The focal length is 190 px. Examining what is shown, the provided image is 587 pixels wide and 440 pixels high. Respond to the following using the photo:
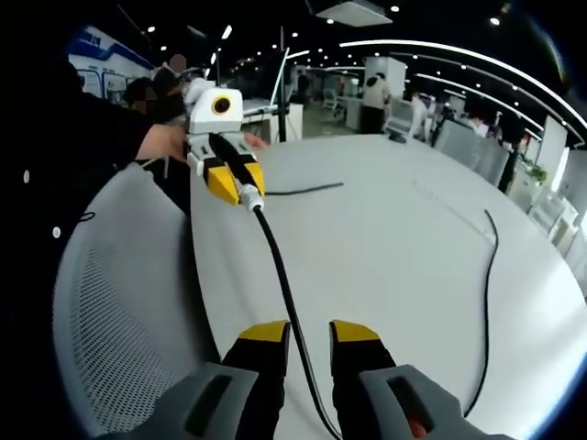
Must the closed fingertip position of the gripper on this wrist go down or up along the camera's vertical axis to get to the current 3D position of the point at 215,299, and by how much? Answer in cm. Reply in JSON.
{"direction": "down", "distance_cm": 3.5}

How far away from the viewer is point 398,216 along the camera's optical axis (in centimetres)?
37.4

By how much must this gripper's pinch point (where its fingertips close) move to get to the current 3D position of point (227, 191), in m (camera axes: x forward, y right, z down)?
(0.057, -0.078, -0.098)

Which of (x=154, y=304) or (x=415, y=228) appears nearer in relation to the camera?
(x=154, y=304)

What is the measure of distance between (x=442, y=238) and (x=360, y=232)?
0.184 m

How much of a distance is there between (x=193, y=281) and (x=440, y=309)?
391 millimetres

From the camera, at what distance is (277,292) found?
0.248 m

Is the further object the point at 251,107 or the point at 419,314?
the point at 251,107

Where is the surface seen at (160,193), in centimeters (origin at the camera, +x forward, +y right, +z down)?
(33.0, -29.8, -7.2)

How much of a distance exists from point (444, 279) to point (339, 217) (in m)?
0.226

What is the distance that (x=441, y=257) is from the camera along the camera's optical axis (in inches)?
11.38

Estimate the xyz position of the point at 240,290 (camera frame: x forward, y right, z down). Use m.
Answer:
(0.248, -0.082, 0.085)

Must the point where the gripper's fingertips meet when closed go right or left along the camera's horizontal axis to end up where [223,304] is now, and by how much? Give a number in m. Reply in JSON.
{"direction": "left", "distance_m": 0.106}

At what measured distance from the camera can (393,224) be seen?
355mm

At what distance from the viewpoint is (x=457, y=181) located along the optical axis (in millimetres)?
553

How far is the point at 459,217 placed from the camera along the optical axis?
0.383 m

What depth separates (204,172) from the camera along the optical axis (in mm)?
194

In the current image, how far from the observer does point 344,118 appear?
12.659 feet

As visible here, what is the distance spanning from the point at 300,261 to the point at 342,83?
17.579 feet

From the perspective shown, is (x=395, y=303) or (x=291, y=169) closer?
(x=395, y=303)

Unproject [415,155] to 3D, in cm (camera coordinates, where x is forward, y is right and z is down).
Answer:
(71.1, 50.7, -32.0)

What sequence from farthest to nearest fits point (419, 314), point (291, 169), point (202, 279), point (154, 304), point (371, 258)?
point (291, 169), point (371, 258), point (202, 279), point (419, 314), point (154, 304)

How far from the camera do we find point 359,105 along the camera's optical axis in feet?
10.539

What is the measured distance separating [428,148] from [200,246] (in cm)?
115.5

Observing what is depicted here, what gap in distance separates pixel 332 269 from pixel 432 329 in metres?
0.175

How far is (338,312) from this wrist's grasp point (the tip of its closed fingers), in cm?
11.9

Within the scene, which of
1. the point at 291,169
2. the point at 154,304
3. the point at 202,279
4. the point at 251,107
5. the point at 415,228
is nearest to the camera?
the point at 154,304
